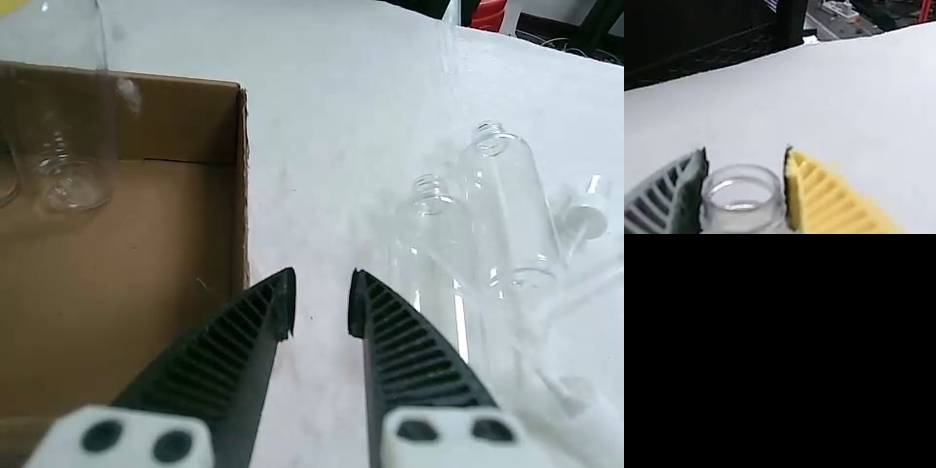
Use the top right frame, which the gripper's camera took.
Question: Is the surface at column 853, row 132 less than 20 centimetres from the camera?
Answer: no

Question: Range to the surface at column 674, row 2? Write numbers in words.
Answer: fifty-two centimetres

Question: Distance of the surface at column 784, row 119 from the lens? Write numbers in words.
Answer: thirty-four centimetres

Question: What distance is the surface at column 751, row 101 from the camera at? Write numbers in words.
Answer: thirty-six centimetres

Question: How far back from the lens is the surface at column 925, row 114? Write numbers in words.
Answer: thirty-four centimetres

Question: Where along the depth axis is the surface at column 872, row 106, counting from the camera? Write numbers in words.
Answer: thirty-five centimetres

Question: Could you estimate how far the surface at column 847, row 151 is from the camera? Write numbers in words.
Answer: thirty-two centimetres

